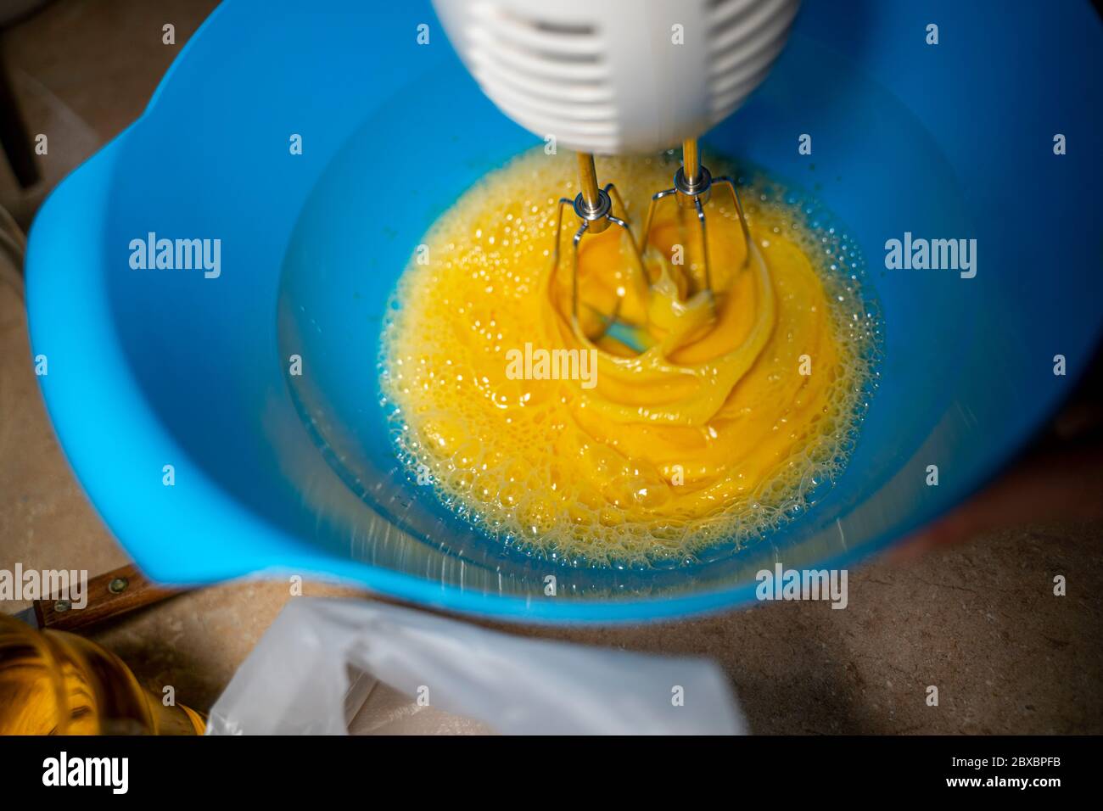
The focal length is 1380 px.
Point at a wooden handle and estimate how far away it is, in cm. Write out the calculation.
Location: (102, 601)
Edge pixels: (36, 619), (179, 590)
Size in the image = sqrt((179 - 36)**2 + (619 - 590)**2) = 146 px
Actual size ~ 6.5 cm
Distance = focal length * actual size / size in the image = 1380 * 6.5 / 146 = 61.4 cm
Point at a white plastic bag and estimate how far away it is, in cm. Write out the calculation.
Location: (455, 681)
Edge pixels: (238, 672), (732, 698)
Size in the image = sqrt((732 - 238)**2 + (698 - 672)**2) = 495 px
Actual size ~ 18.9 cm
Distance = focal length * actual size / size in the image = 1380 * 18.9 / 495 = 52.7 cm
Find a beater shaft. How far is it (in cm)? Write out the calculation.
Location: (594, 223)
Edge pixels: (591, 154), (607, 327)
Size in the image = sqrt((607 - 591)**2 + (327 - 154)**2) = 174 px
Actual size ~ 6.6 cm
Distance = focal length * actual size / size in the image = 1380 * 6.6 / 174 = 52.3 cm
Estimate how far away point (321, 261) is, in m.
0.576
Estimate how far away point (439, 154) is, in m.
0.612
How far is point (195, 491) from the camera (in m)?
0.469
